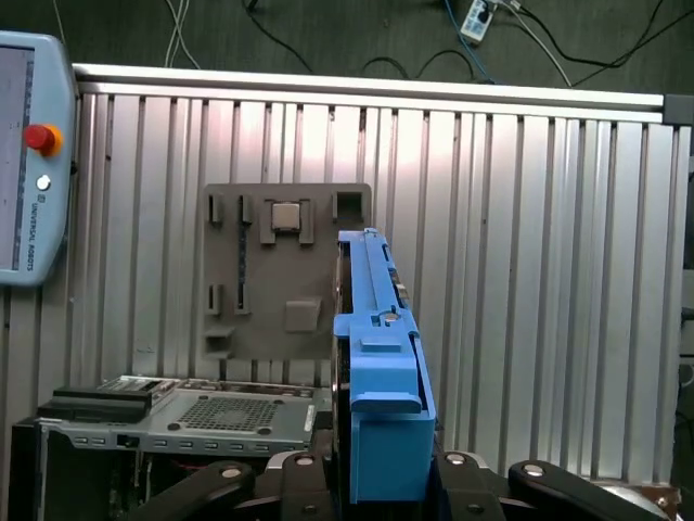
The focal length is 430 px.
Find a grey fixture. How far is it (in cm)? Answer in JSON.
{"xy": [287, 272], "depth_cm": 53.5}
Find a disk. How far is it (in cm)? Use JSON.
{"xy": [380, 370], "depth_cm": 10.9}
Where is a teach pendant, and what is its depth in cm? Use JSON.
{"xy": [33, 163], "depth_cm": 50.1}
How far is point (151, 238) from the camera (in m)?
0.54
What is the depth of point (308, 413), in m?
0.44
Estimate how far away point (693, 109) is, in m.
0.54
